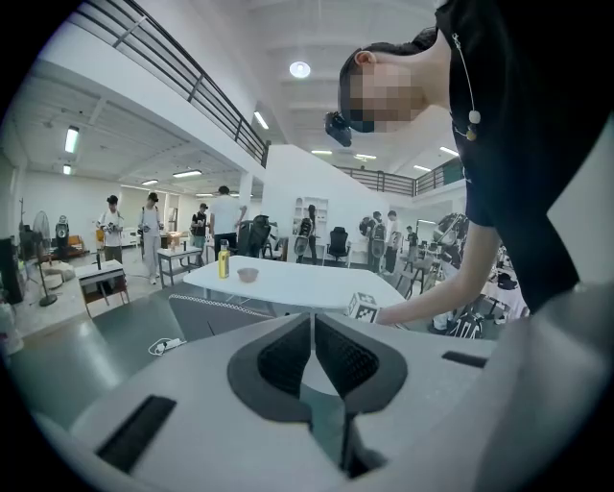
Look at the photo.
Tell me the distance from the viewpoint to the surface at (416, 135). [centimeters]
401.4 cm
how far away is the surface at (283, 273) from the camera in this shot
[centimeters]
92.3 cm
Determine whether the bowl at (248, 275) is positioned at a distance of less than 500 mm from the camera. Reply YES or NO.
NO
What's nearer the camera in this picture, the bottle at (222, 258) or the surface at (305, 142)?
the bottle at (222, 258)
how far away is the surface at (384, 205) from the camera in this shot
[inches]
152.2 in
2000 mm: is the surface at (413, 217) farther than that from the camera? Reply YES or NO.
YES
